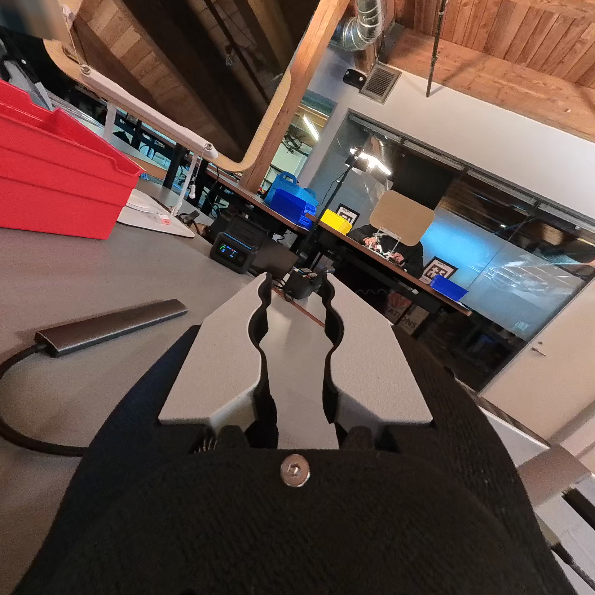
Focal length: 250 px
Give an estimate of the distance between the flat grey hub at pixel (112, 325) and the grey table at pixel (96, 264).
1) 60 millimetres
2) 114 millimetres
2) 114 millimetres
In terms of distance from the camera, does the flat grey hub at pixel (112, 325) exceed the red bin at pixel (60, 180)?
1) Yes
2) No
2) No
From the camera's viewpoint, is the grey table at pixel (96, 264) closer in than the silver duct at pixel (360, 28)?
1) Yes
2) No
1) Yes
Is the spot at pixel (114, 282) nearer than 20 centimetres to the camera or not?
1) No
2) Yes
1) No
